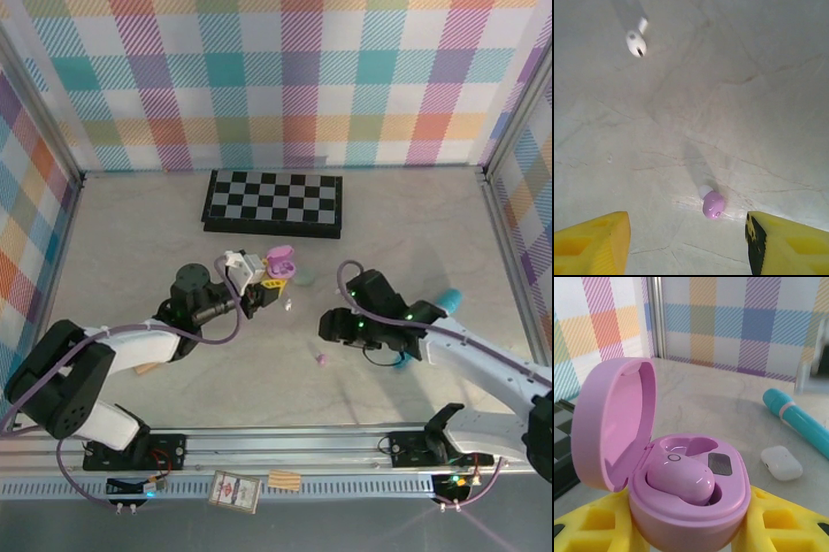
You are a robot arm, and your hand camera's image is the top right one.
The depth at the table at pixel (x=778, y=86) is 15.5 cm.
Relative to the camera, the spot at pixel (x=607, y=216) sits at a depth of 8.3 cm.
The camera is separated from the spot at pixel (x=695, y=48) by 17.9 cm.
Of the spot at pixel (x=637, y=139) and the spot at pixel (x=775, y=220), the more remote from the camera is the spot at pixel (x=637, y=139).
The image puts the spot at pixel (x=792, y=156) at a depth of 15.6 cm.
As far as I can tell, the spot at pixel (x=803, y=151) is 15.2 cm from the camera.
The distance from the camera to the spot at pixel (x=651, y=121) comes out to 20.5 cm.
